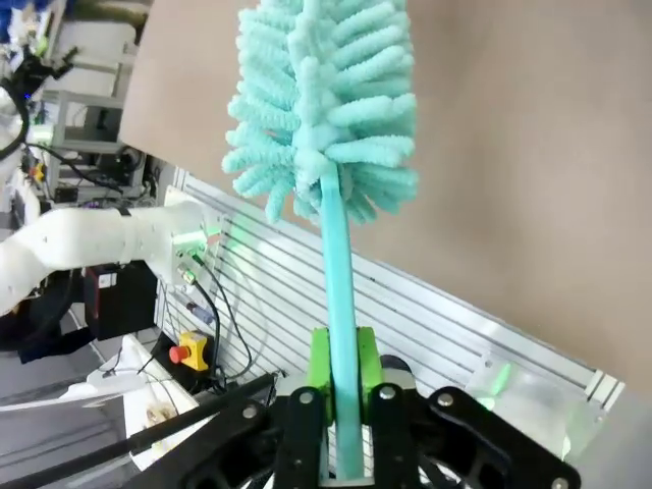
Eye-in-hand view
* **camera range to the spot at [111, 114]:** 2098 mm
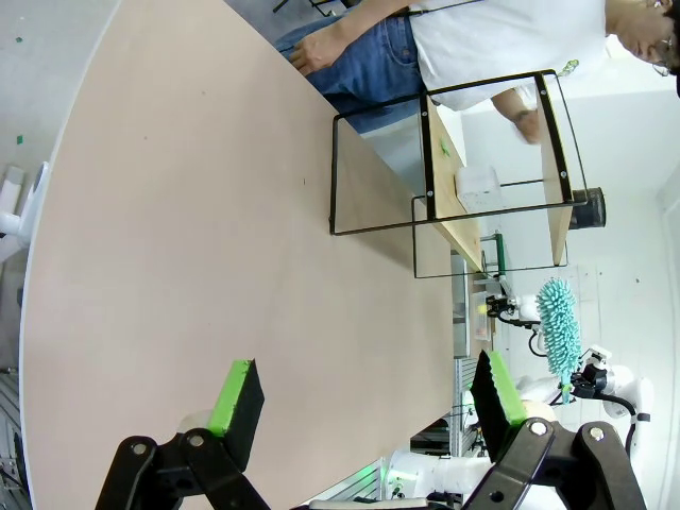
* **camera range to the spot at [156, 234]:** 301 mm
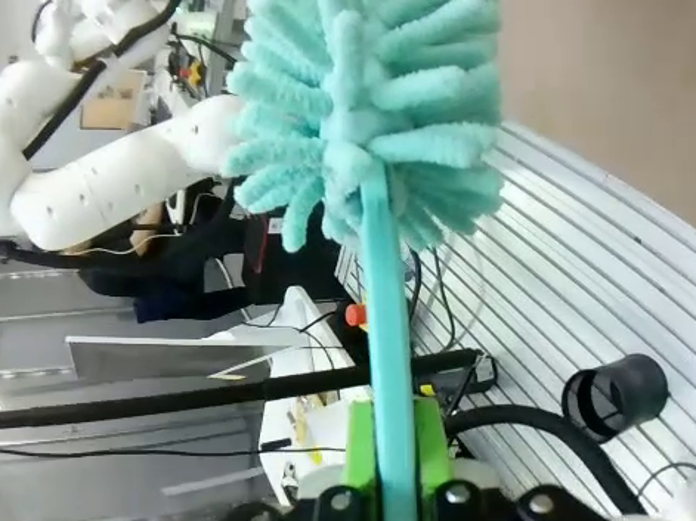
* **camera range to the spot at [124, 257]:** 2341 mm
